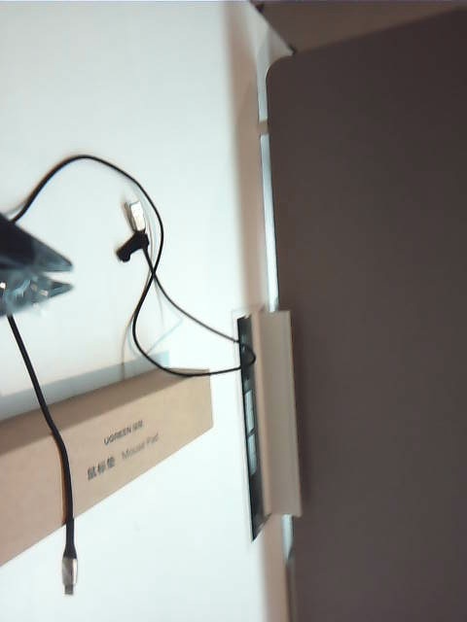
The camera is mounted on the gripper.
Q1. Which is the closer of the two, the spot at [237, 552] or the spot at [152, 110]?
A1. spot at [152, 110]

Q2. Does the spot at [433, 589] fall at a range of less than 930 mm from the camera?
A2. Yep.

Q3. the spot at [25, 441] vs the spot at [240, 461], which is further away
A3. spot at [240, 461]

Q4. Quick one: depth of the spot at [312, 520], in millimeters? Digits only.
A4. 830

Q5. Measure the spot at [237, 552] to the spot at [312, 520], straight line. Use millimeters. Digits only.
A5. 195

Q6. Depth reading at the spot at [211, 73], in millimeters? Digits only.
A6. 633

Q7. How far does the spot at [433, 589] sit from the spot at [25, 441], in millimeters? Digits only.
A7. 734

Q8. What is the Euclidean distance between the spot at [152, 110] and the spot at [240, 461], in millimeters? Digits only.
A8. 521

